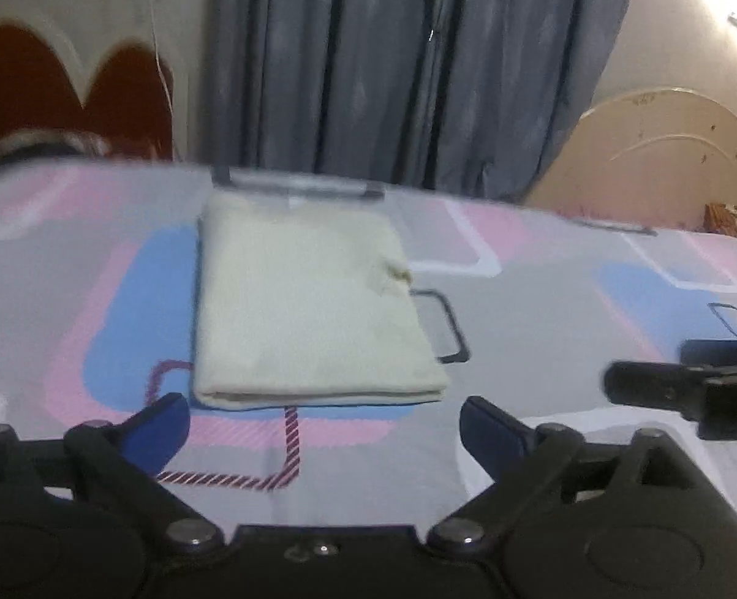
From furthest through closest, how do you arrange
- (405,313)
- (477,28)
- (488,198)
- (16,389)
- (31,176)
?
(488,198), (477,28), (31,176), (405,313), (16,389)

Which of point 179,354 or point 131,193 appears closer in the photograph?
point 179,354

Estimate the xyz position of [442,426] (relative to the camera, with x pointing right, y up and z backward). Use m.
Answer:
(0.050, -0.084, -0.293)

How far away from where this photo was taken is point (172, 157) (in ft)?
4.66

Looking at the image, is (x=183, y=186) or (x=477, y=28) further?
(x=477, y=28)

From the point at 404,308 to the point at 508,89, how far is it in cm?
129.6

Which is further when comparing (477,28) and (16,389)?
(477,28)

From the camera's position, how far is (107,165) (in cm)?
57.2

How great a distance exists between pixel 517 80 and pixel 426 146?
0.40 metres

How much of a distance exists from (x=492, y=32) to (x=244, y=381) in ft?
4.71

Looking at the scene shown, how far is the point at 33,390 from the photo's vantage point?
0.24 metres

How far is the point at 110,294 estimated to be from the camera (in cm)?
34.4

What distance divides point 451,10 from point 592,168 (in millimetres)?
808

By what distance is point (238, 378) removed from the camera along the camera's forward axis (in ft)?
0.90

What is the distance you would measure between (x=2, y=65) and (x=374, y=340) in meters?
1.75

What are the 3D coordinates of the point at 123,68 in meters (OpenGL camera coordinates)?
(-0.804, 0.778, -1.216)

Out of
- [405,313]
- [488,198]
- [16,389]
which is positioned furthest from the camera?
[488,198]

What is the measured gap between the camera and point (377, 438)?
0.28 metres

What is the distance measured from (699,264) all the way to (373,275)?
2.366 feet

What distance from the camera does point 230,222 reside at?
0.41 metres

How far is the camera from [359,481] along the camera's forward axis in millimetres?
247

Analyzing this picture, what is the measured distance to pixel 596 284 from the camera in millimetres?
551

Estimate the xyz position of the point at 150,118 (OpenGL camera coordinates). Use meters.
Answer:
(-0.724, 0.614, -1.316)
